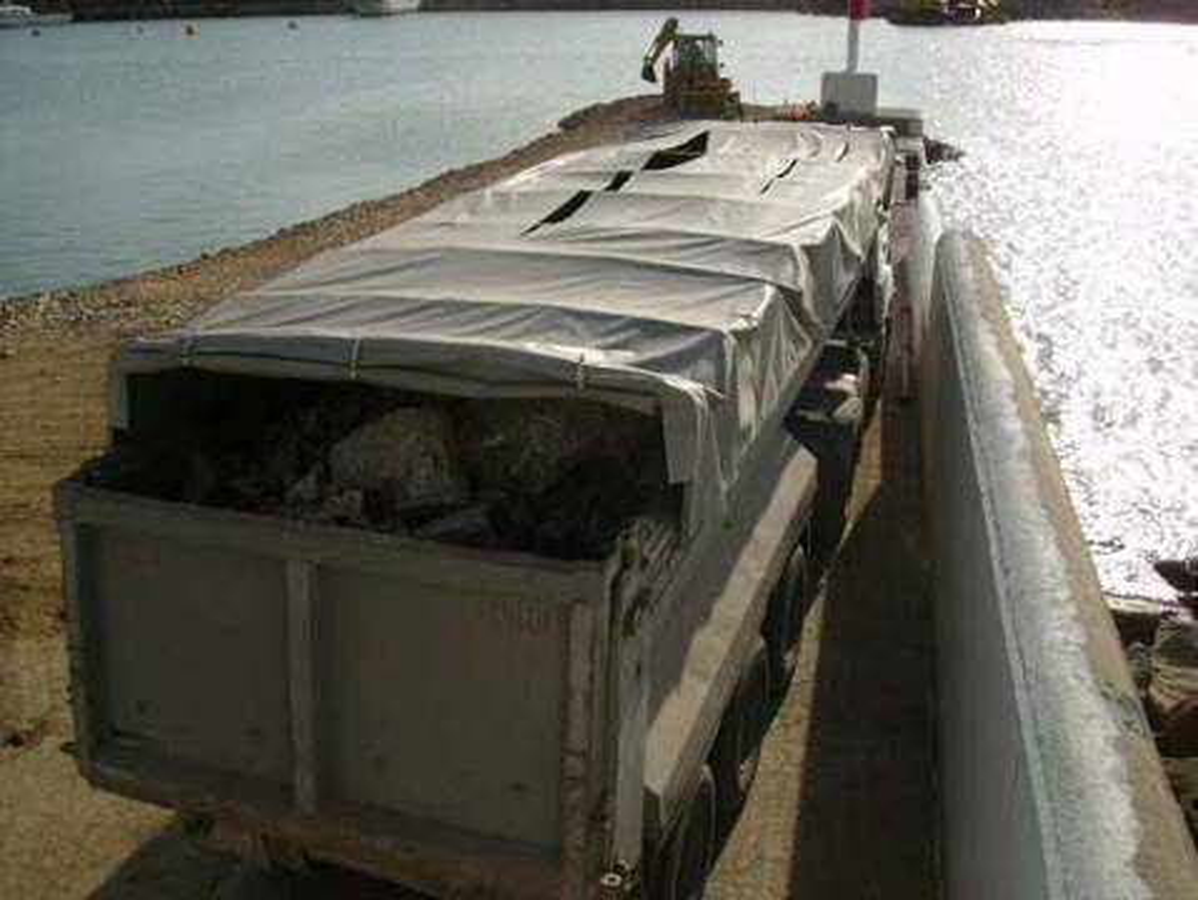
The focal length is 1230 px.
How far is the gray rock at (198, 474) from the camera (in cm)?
508.8
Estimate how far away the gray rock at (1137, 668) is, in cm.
782.2
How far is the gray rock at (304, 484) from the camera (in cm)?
488.3
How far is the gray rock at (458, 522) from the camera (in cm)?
457.4
